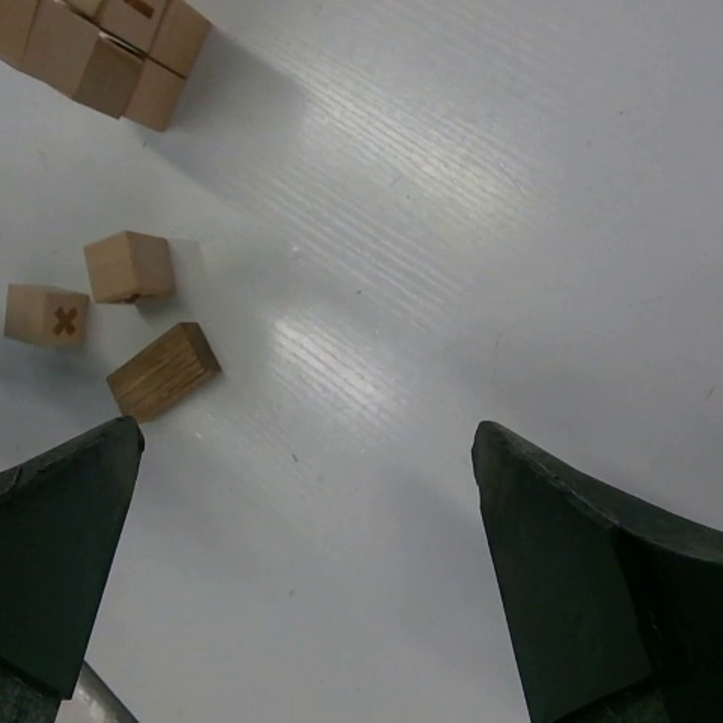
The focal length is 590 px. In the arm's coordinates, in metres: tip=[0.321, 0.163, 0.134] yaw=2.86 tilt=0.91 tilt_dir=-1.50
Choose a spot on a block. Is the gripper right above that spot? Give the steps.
Block: pixel (178, 362)
Where the gripper would land: (430, 391)
Error right in the picture: about -0.125 m
Error up in the picture: about 0.012 m
Picture right, in the arm's axes = (cos(yaw), sin(yaw)) = (cos(2.86), sin(2.86)) = (-0.961, 0.278)
Picture up, in the arm's axes = (-sin(yaw), cos(yaw)) = (-0.278, -0.961)
Move = error right * picture right + error up * picture up = -0.125 * (-0.961, 0.278) + 0.012 * (-0.278, -0.961) = (0.117, -0.046) m
Target = tip + move = (0.321, 0.163) + (0.117, -0.046) = (0.438, 0.117) m
Distance to move = sqrt(0.117^2 + (-0.046)^2) = 0.126 m
Lined up (within 0.02 m)? 0.126 >= 0.02, so no
